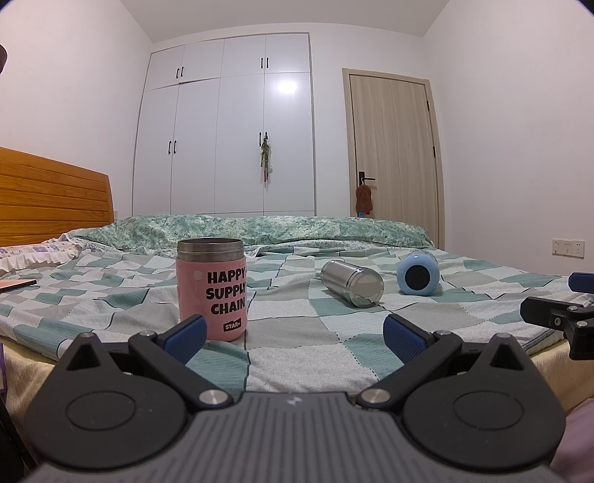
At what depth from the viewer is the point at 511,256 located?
1.464 m

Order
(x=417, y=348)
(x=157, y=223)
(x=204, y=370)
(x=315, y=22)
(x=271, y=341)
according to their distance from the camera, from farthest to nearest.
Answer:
(x=315, y=22), (x=157, y=223), (x=271, y=341), (x=204, y=370), (x=417, y=348)

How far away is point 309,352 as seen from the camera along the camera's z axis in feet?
0.827

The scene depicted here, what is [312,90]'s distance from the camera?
2241 mm

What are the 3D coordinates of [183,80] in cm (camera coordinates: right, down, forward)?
(-111.2, -165.9, 221.8)

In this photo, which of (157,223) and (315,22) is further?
(315,22)

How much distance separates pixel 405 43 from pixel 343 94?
108.3 centimetres

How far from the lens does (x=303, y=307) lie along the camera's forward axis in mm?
412

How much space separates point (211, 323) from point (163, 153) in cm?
248.7

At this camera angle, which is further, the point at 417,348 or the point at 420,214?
the point at 420,214

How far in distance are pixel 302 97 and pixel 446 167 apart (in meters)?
1.485

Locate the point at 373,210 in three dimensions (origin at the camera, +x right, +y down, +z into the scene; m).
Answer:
(0.666, -0.328, 2.315)

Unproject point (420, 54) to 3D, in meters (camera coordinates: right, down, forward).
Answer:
(1.330, -2.078, 2.211)

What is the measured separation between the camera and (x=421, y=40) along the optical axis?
219.9cm

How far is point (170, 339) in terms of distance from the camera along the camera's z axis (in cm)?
10.4

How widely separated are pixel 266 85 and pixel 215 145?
2.401ft

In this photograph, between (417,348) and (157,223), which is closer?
(417,348)

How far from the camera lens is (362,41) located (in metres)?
2.207

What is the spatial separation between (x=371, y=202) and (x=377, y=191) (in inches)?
5.20

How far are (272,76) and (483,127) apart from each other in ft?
6.209

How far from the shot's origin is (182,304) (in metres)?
0.282

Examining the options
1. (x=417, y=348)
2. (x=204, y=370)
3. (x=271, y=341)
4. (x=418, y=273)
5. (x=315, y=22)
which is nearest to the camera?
(x=417, y=348)

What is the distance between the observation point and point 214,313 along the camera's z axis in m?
0.274
